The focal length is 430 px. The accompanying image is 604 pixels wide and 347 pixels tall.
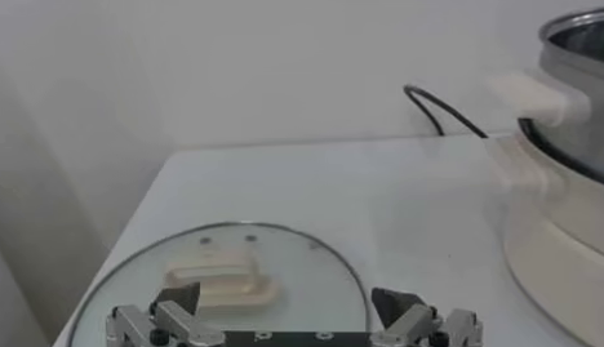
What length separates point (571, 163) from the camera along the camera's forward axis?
32.8 centimetres

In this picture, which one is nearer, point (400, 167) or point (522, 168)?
point (522, 168)

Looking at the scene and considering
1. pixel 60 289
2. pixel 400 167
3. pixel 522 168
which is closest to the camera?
pixel 522 168

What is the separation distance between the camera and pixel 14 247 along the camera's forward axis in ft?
2.704

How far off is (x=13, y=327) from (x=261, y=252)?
0.548 metres

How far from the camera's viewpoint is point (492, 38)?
0.646m

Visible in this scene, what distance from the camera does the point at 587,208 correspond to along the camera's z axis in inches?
12.70

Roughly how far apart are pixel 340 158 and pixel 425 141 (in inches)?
5.69

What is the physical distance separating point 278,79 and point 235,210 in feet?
0.765

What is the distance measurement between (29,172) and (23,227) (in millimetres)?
139

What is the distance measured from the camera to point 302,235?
492 millimetres

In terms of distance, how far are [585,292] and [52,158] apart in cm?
78.2

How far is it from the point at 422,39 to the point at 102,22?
47.8 centimetres

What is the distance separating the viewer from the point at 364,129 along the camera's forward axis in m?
0.714

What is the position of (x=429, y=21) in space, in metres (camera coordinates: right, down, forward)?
(0.180, -0.217, 0.633)

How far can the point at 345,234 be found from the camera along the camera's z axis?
502mm

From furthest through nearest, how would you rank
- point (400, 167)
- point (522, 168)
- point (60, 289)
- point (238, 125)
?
1. point (60, 289)
2. point (238, 125)
3. point (400, 167)
4. point (522, 168)

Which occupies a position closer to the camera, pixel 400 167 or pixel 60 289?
pixel 400 167

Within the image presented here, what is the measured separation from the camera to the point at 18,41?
24.90 inches

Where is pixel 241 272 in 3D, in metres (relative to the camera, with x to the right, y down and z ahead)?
(-0.055, 0.091, 0.381)

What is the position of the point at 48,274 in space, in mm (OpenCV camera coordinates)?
(-549, 217, 860)

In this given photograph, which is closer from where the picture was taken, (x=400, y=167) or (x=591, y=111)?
(x=591, y=111)

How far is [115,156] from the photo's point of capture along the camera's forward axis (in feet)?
2.392
